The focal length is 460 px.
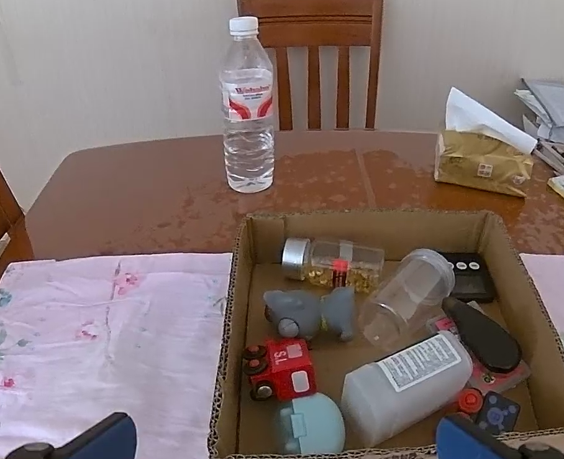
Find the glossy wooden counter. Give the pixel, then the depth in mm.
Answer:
[156, 189], 614 mm

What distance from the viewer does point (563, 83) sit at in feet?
4.159

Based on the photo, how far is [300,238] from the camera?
1.450ft

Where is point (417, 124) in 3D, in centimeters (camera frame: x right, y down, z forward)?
(41.9, -34.1, 139.3)

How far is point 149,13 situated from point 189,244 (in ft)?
3.107

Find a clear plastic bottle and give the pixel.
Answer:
(250, 105)

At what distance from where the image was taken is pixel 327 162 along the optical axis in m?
0.648

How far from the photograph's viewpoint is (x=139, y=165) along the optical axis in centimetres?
67.1

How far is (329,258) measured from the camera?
0.408m

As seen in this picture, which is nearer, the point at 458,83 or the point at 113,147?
the point at 113,147

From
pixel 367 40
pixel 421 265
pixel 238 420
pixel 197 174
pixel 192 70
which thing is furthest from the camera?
pixel 192 70

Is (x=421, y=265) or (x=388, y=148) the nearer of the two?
(x=421, y=265)

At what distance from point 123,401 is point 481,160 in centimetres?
50.4

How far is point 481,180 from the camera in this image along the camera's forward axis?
1.897 feet

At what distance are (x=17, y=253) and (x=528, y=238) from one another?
0.640 meters

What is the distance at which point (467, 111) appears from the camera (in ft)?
1.806

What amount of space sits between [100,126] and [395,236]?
119.7cm

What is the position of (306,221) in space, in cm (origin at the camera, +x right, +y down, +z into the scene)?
(2.3, -0.8, 43.7)

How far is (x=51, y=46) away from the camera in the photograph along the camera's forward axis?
1.194 metres
